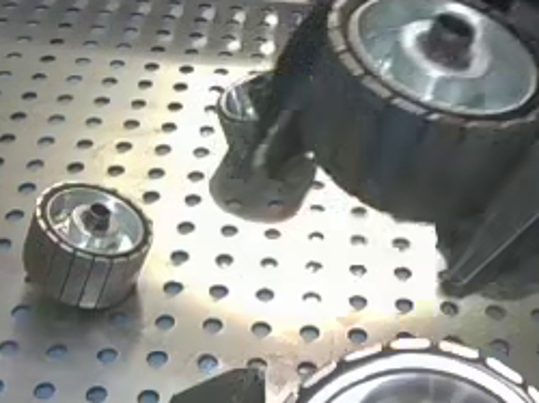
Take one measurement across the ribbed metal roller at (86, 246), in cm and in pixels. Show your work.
True span ≈ 3.3 cm
Opposite edges: (31, 228), (141, 265)
Apparent span = √((141 - 31)² + (265 - 228)²) = 116 px
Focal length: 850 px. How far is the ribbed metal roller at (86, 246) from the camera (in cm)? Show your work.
Depth = focal length · true span / apparent span = 850 · 3.3 / 116 = 24.2 cm
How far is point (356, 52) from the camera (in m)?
0.125
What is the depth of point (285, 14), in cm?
39.5
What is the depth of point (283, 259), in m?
0.284
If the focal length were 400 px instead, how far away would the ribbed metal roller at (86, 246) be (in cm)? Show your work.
Depth = focal length · true span / apparent span = 400 · 3.3 / 116 = 11.4 cm
